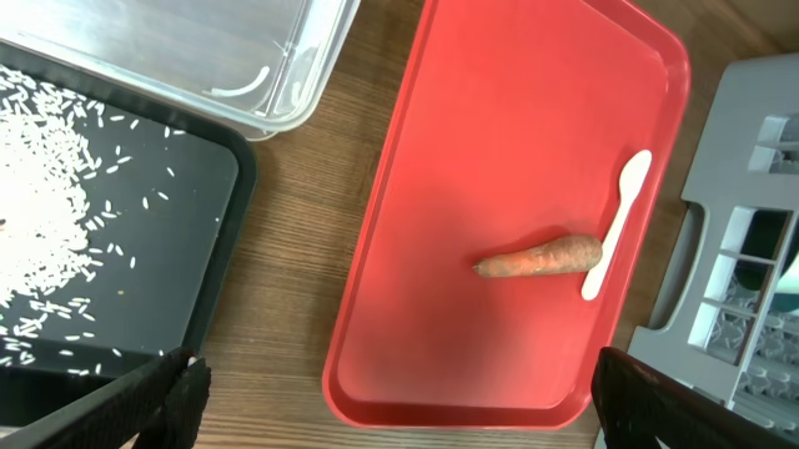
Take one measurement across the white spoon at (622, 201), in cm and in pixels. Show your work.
Real size ≈ 15.7 cm
Opposite edges: (584, 297), (643, 149)
Apparent size = √((643 - 584)² + (297 - 149)²) = 159 px
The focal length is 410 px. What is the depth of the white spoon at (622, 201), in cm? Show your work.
Depth = focal length · real size / apparent size = 410 · 15.7 / 159 = 40.5 cm
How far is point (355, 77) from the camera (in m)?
0.289
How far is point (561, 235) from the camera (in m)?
0.384
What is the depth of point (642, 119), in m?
0.402
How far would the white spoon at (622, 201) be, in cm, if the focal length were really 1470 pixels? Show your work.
Depth = focal length · real size / apparent size = 1470 · 15.7 / 159 = 145.2 cm
